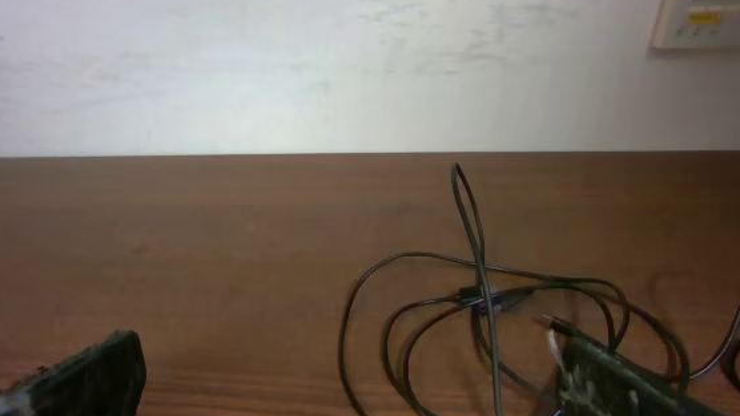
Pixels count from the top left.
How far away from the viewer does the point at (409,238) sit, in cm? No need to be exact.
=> 44 centimeters
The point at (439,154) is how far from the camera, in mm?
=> 619 millimeters
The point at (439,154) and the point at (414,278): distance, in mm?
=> 279 millimeters
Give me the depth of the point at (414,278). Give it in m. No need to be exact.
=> 0.38 meters
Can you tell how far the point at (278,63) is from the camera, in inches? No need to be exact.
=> 22 inches
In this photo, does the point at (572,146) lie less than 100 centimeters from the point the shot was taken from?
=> Yes
